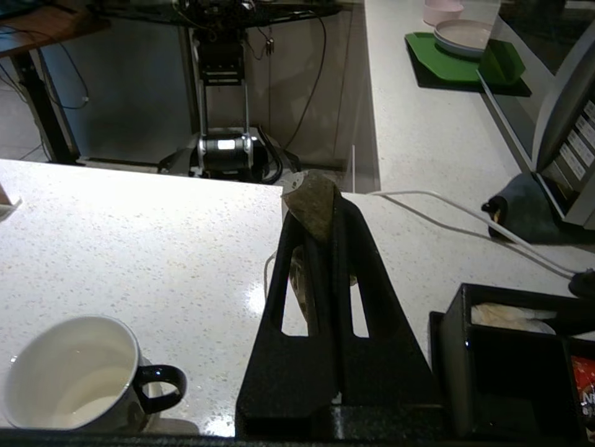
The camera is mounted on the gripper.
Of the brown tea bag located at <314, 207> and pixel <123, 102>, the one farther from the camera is pixel <123, 102>.
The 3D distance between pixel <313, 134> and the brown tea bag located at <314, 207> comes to 177 centimetres.
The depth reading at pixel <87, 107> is 169 centimetres.
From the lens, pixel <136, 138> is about 183 centimetres away.
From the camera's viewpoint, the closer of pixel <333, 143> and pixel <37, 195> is pixel <37, 195>.
